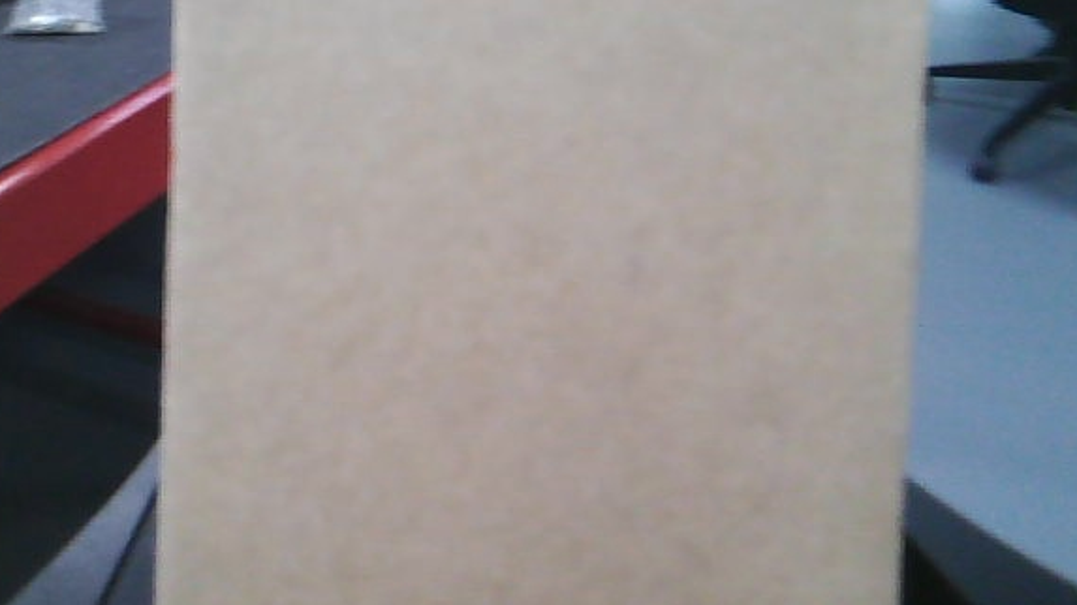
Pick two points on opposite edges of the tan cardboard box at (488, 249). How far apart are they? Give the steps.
Actual span: about 5.4 cm
Edge pixels: (168, 240), (914, 262)
Span in pixels = sqrt((914 - 168)^2 + (262 - 240)^2) = 746 px
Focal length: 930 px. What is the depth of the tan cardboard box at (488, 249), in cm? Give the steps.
Distance from the camera = focal length * actual span / span in pixels = 930 * 5.4 / 746 = 6.7 cm
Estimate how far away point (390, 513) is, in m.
0.068
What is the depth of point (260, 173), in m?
0.068
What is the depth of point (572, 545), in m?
0.068
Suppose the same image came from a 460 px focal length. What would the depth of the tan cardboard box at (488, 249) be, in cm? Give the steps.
Distance from the camera = focal length * actual span / span in pixels = 460 * 5.4 / 746 = 3.3 cm
